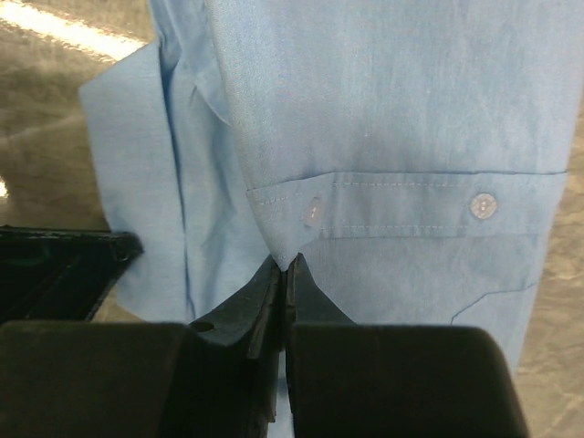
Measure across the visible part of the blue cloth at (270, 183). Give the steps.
True size ≈ 28.1 cm
Endpoints: (99, 183), (565, 183)
Size in the image = 565 - 99 = 466 px
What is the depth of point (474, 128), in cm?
20.4
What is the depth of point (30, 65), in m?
0.17
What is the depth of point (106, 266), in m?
0.18
